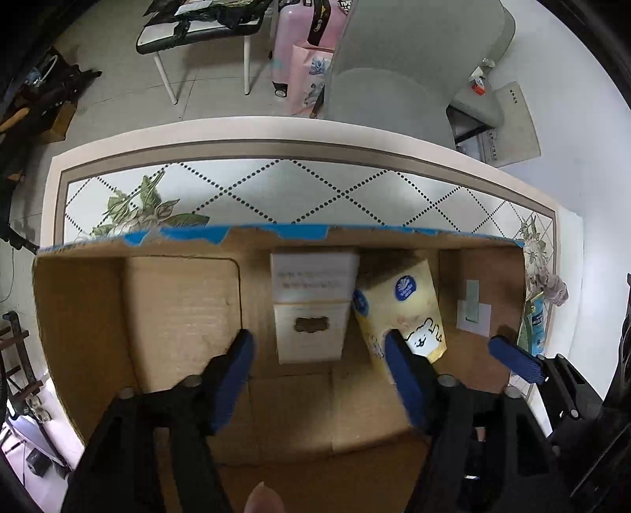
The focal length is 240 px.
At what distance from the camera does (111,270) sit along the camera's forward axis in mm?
154

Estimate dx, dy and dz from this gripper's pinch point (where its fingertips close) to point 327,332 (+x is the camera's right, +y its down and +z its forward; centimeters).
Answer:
(0.8, 1.9, 6.6)

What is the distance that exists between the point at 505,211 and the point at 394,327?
0.896 ft

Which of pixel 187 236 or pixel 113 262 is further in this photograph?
pixel 113 262

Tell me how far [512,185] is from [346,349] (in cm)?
35.4

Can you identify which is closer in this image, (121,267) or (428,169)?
(121,267)

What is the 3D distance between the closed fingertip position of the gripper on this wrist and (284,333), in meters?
0.072

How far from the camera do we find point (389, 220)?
22.9 centimetres

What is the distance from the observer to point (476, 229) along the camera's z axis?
25.8 centimetres

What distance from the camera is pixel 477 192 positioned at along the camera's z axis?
255mm

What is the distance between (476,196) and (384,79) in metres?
0.520

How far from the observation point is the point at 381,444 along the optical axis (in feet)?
0.777

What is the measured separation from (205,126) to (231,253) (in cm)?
12.8

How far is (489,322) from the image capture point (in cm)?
17.1

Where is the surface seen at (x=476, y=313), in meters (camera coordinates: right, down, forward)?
(0.147, 0.042, 0.187)

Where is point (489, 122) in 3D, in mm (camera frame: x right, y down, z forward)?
(704, -598, 669)

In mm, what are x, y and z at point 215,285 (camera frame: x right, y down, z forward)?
(-87, 15, 190)

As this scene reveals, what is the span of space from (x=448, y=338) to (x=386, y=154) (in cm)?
20.4

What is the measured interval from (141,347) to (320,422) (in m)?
0.197

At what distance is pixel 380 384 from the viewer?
23.1 centimetres

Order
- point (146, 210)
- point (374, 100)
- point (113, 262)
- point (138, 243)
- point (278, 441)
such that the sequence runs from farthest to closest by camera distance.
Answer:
point (374, 100) > point (278, 441) > point (146, 210) > point (113, 262) > point (138, 243)

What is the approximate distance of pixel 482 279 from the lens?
17.9 cm

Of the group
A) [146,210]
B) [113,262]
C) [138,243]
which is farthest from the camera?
[146,210]

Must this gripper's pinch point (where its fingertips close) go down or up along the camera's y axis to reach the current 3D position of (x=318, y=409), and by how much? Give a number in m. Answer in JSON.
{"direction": "down", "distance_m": 0.110}

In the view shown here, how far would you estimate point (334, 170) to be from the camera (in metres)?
0.213

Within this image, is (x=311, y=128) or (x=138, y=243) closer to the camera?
(x=138, y=243)

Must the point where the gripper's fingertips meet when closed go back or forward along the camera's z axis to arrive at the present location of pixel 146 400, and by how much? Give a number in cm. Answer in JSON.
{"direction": "back", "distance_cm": 7.1}
